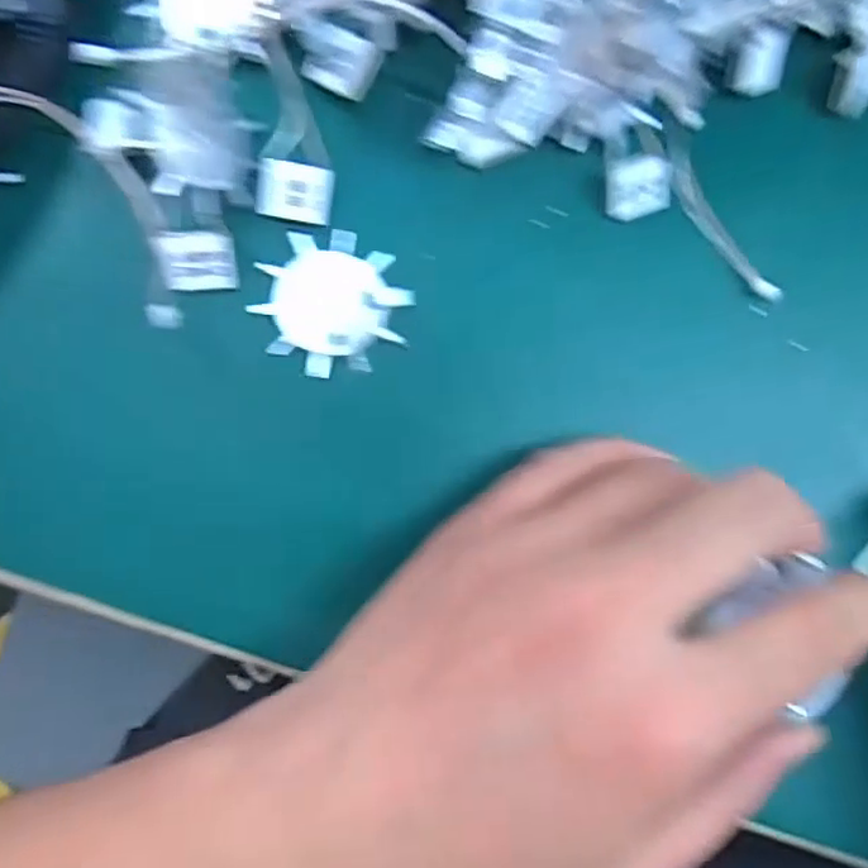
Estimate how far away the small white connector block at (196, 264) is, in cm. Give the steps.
Edge pixels: (159, 259), (236, 259)
Actual span ≈ 2.2 cm
Apparent span = 236 - 159 = 77 px
Focal length ≈ 780 px
Depth = focal length × actual span / apparent span = 780 × 2.2 / 77 = 22.3 cm
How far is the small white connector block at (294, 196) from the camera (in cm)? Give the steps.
Edge pixels: (256, 184), (332, 198)
Actual span ≈ 2.2 cm
Apparent span = √((332 - 256)² + (198 - 184)²) = 77 px
Depth = focal length × actual span / apparent span = 780 × 2.2 / 77 = 22.3 cm
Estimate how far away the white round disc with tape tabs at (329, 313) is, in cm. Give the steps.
Edge pixels: (246, 306), (412, 305)
Actual span ≈ 4.7 cm
Apparent span = √((412 - 246)² + (306 - 305)²) = 166 px
Depth = focal length × actual span / apparent span = 780 × 4.7 / 166 = 22.1 cm
